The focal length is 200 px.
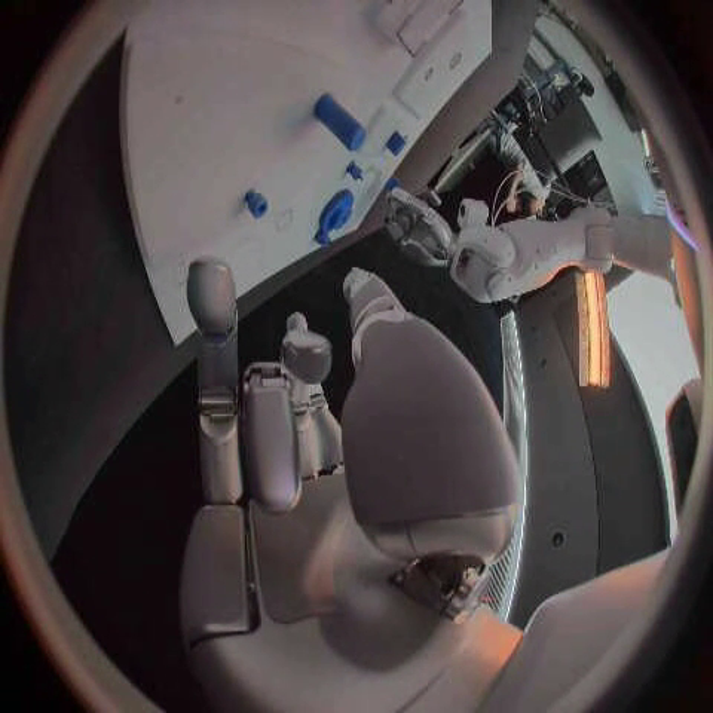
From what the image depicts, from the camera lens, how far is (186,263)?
113 millimetres

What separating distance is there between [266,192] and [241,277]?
0.313ft

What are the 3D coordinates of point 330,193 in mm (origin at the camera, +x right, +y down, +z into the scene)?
(-25, -162, 219)

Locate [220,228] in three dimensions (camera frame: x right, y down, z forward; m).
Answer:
(-0.097, -0.076, 0.119)

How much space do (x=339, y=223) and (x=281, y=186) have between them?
14.3 centimetres

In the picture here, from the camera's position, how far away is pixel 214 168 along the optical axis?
79 millimetres

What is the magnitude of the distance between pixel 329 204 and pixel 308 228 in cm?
3.8

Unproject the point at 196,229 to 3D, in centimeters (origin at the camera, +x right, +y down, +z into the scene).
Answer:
(-10.3, -6.8, 10.0)

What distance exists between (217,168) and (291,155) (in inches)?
2.40

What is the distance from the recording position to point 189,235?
98mm

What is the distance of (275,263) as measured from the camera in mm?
250

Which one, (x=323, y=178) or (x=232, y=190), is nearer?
(x=232, y=190)

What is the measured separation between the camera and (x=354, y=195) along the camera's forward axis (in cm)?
27.3

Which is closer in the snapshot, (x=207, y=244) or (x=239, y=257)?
(x=207, y=244)

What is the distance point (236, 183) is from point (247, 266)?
10.3 cm

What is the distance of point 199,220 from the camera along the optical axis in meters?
0.097

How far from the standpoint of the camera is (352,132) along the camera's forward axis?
9.4 cm

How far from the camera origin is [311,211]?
218mm

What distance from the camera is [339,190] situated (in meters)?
0.229

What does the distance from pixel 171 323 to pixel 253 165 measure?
0.132 m
